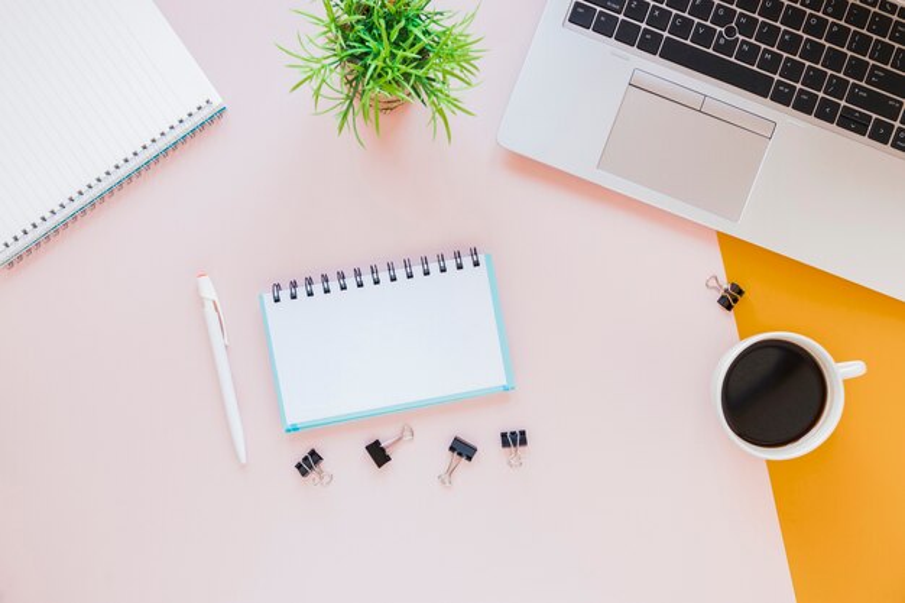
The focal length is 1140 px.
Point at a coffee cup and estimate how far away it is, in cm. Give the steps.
Pixel: (781, 394)
Edge pixels: (716, 405), (865, 372)
Span in the image = sqrt((865 - 716)^2 + (405 - 372)^2) = 153 px
Actual span ≈ 10.7 cm
Depth = focal length * actual span / span in the image = 1140 * 10.7 / 153 = 79.7 cm
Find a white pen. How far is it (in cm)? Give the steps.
Pixel: (221, 360)
Edge pixels: (203, 272), (243, 463)
Span in the image = sqrt((243 - 203)^2 + (463 - 272)^2) = 195 px
Actual span ≈ 14.1 cm
Depth = focal length * actual span / span in the image = 1140 * 14.1 / 195 = 82.4 cm
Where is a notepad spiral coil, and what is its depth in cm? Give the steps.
Pixel: (373, 278)
Edge pixels: (271, 294), (480, 256)
Span in the image = sqrt((480 - 271)^2 + (294 - 256)^2) = 212 px
Actual span ≈ 15.4 cm
Depth = focal length * actual span / span in the image = 1140 * 15.4 / 212 = 82.8 cm
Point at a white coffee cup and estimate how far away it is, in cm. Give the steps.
Pixel: (830, 405)
Edge pixels: (717, 408), (866, 370)
Span in the image = sqrt((866 - 717)^2 + (408 - 370)^2) = 154 px
Actual span ≈ 10.5 cm
Depth = focal length * actual span / span in the image = 1140 * 10.5 / 154 = 77.7 cm
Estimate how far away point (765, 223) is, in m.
0.806
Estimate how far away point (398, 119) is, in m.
0.829
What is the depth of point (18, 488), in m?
0.846
